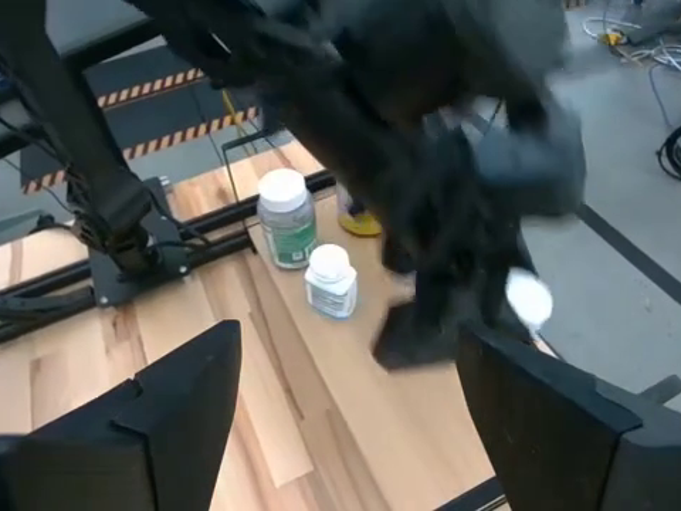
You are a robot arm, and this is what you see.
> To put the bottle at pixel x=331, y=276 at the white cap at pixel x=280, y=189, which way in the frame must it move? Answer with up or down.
up
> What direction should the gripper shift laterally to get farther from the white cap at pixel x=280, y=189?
right
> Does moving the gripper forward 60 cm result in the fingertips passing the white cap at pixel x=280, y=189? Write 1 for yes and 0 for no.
1
